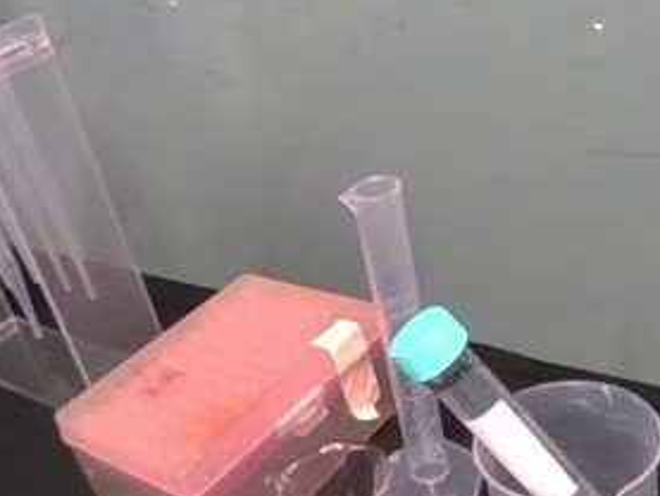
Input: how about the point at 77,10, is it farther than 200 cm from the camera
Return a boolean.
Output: False
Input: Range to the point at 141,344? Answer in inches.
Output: 17.2 in.
